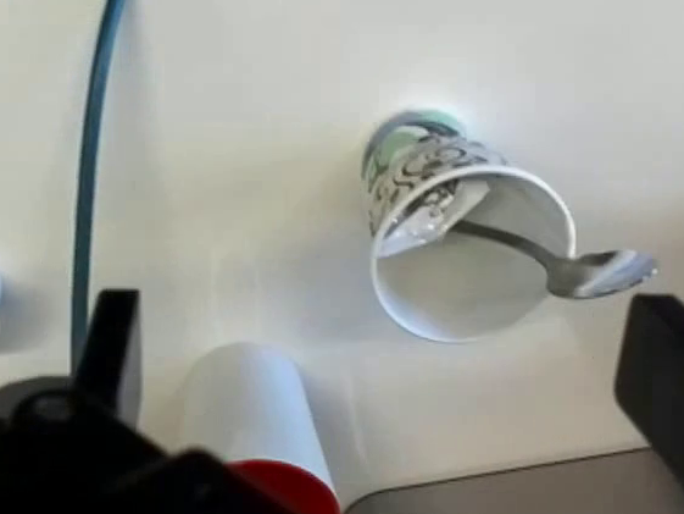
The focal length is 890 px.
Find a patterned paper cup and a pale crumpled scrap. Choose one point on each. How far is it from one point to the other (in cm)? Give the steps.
Patterned paper cup: pixel (455, 294), depth ≈ 42.0 cm
Pale crumpled scrap: pixel (431, 215), depth ≈ 39.2 cm
Difference in the image plane ≈ 4.1 cm
Depth difference = 42.0 − 39.2 = 2.8 cm
Total distance = √(difference in the image plane² + depth difference²) = √(4.1² + 2.8²) = 5.0 cm
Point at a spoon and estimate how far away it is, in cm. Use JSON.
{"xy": [577, 276], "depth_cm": 36.1}
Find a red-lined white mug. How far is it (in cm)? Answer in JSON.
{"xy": [256, 408], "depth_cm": 47.9}
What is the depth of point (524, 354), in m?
0.548
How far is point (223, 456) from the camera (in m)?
0.448
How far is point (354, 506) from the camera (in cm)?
60.3
